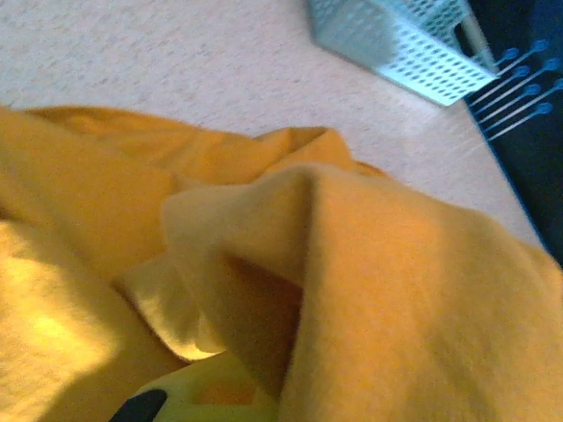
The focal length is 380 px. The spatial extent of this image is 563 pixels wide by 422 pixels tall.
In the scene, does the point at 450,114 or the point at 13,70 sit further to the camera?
the point at 450,114

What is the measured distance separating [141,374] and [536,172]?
2.252ft

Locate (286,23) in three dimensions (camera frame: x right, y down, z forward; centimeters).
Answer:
(0.6, -22.5, 45.1)

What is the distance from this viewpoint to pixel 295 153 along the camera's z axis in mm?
315

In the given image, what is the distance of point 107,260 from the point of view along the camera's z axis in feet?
0.651

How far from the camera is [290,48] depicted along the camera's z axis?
433mm

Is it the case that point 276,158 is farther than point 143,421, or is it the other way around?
point 276,158

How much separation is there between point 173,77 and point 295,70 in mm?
152

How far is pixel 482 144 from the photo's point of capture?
62.2 centimetres

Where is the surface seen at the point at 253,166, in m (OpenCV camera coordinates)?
(-0.022, -0.035, 0.298)

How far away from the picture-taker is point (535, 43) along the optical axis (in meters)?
0.593

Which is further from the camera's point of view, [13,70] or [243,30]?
[243,30]

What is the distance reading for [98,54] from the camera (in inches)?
11.44

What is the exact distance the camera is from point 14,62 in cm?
25.3

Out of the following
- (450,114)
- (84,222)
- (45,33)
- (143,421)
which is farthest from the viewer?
(450,114)

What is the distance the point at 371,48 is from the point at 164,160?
0.331 m

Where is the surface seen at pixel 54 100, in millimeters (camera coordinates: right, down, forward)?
(-154, -75, 256)

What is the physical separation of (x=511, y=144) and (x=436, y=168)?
0.243 metres

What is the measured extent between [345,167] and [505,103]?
0.488 meters

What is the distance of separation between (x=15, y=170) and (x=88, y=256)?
0.167 ft

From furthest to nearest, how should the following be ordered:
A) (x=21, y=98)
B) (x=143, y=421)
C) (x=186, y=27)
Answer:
(x=186, y=27)
(x=21, y=98)
(x=143, y=421)

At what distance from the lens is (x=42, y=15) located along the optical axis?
0.915ft

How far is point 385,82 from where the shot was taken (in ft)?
1.719
